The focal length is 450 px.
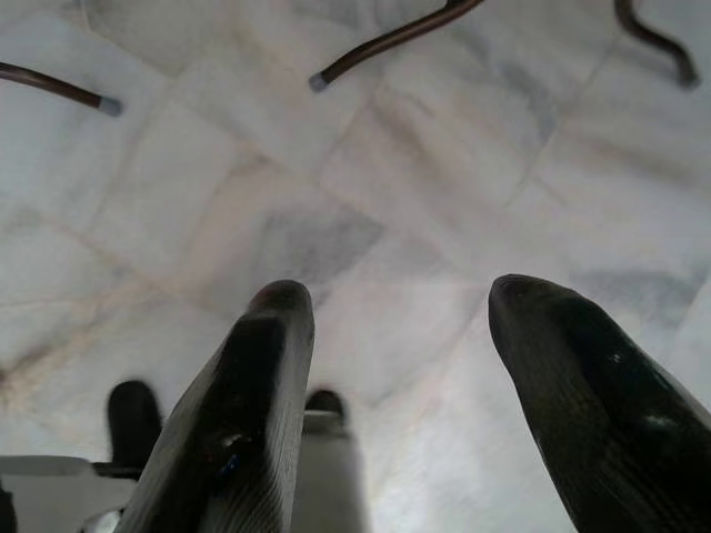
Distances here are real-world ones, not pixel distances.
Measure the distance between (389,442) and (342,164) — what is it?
16.59 inches

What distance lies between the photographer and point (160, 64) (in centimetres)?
72.1

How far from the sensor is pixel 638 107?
821 mm

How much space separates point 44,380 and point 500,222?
713 mm

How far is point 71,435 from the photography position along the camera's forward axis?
2.049 ft

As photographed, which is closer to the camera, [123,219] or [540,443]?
[540,443]

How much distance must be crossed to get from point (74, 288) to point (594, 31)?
998 mm

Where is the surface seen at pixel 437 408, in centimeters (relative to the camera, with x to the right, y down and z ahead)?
(11.9, 21.0, 64.9)

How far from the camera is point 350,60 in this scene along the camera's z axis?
0.664 metres

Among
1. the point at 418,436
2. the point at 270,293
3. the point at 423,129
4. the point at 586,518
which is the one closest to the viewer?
the point at 586,518

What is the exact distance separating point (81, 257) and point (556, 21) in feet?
2.978

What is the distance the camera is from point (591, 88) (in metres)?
0.804

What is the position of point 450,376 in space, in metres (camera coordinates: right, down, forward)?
(0.140, 0.167, 0.657)

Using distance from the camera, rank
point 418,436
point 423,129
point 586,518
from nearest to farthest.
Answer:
point 586,518, point 418,436, point 423,129

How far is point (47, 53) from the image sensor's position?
72.7cm

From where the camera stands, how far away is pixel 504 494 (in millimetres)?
633

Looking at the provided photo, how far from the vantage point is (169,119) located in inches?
27.64

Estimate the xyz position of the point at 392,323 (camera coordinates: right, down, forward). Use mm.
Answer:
(56, 90, 667)

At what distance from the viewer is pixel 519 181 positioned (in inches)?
28.52

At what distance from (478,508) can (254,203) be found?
1.799ft

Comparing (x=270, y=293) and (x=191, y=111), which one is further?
(x=191, y=111)

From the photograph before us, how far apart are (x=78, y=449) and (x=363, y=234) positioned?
50.6cm

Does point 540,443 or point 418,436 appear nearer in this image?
point 540,443
